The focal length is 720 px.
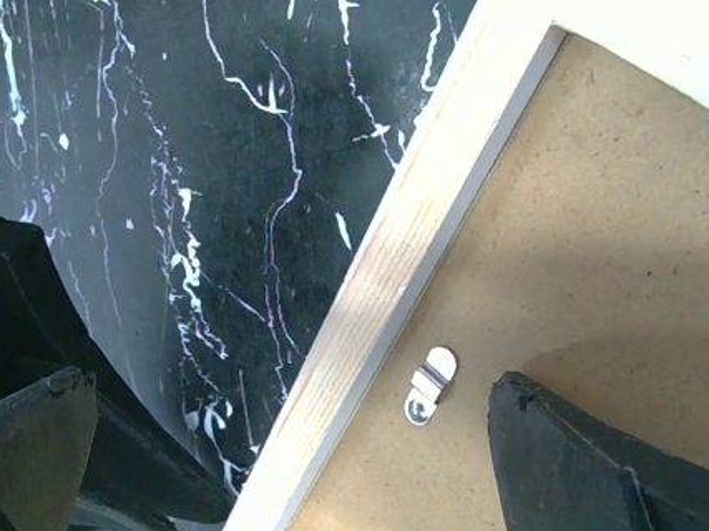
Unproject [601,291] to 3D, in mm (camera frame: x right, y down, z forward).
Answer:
(47, 5, 138)

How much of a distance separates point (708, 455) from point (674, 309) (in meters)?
0.027

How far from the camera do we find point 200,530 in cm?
25.8

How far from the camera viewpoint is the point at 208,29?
208 mm

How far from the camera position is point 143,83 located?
0.765 ft

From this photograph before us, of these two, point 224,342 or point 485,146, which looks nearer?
point 485,146

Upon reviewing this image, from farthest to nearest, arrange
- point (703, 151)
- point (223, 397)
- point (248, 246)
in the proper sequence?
point (223, 397), point (248, 246), point (703, 151)

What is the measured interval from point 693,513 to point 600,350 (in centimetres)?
6.9

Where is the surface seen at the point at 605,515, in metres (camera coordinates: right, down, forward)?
(0.031, 0.031, 0.089)

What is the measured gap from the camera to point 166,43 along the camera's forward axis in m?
0.221

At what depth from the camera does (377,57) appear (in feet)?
0.563

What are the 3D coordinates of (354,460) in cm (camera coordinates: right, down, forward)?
(0.0, 5.2, 19.0)

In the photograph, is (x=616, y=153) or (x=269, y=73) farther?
(x=269, y=73)

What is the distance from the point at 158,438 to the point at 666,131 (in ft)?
0.595

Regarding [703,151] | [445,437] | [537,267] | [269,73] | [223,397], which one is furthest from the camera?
[223,397]

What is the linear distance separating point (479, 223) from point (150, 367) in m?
0.162

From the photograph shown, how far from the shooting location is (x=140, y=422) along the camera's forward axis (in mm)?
234

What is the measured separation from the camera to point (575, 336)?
0.470ft

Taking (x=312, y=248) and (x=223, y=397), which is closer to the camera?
(x=312, y=248)

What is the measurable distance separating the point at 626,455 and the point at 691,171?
54 mm

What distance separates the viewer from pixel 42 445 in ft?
0.385

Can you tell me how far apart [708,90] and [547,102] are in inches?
1.19

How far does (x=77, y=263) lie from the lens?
0.939 feet
